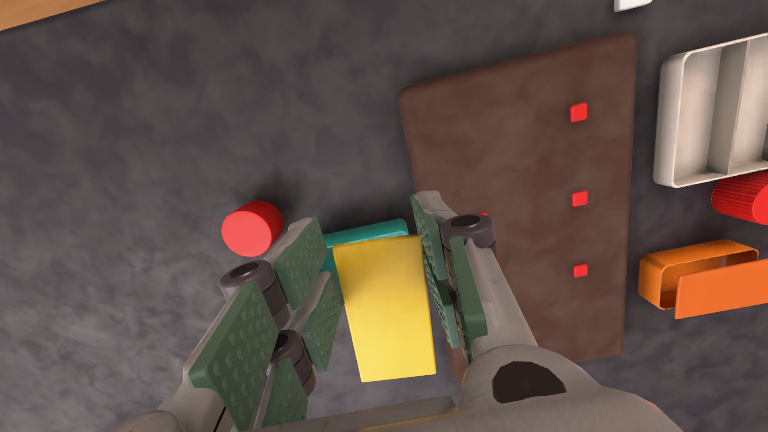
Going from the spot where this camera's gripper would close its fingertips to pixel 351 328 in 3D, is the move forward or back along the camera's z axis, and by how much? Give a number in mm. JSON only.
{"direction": "forward", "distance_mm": 28}

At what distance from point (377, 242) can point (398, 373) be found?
0.084 meters

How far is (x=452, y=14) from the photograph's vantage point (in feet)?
1.009

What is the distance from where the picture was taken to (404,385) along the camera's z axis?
1.554 ft

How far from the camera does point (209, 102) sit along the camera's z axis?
0.334m

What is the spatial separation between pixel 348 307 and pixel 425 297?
0.136 ft

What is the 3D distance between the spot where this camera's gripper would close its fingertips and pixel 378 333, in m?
0.051

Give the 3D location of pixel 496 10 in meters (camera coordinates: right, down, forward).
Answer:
(0.122, -0.223, 0.306)

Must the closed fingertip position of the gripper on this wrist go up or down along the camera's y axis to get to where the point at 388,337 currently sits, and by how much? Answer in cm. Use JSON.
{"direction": "down", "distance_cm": 4.4}

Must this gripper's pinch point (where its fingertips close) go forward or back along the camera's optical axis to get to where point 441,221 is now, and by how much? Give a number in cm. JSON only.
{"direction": "back", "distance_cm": 2.9}

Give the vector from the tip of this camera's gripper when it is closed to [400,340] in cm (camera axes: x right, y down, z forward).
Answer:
(1.3, 4.6, 3.1)

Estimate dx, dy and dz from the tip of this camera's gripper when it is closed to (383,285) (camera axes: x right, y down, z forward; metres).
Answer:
(0.004, 0.012, 0.020)

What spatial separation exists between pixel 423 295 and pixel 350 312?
0.132 ft

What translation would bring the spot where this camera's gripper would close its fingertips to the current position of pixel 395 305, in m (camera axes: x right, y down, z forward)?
(0.010, 0.024, 0.024)

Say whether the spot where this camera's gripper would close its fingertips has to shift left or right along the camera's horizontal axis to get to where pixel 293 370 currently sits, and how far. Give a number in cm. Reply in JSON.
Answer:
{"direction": "left", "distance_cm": 2.6}

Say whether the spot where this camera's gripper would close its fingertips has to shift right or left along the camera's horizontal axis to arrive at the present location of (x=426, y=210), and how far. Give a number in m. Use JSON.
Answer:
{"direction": "right", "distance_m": 0.020}

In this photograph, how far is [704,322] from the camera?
1.431 feet

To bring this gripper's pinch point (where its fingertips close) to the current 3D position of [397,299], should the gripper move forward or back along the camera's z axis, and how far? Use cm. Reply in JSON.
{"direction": "forward", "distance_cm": 2.2}

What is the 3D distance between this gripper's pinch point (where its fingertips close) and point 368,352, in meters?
0.064

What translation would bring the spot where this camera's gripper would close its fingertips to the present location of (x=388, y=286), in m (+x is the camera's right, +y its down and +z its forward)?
(0.007, 0.013, 0.020)
